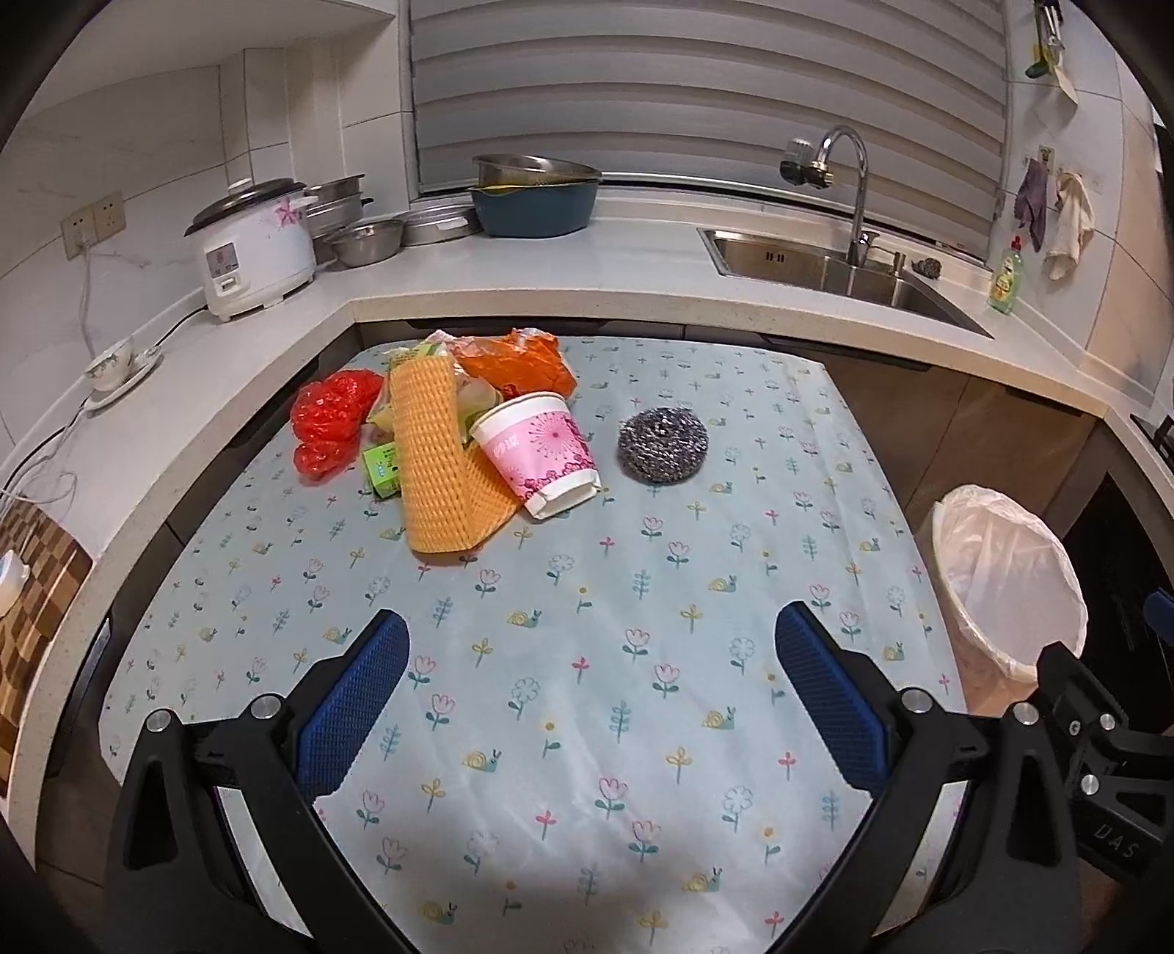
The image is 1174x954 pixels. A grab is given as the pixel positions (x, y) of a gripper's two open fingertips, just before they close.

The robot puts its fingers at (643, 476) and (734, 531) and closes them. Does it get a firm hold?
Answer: No

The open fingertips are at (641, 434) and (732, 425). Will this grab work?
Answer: No

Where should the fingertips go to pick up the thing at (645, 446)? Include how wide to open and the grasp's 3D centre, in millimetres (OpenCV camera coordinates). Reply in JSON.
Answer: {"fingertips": [[613, 458], [712, 446]], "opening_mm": 89, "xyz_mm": [65, -20, 382]}

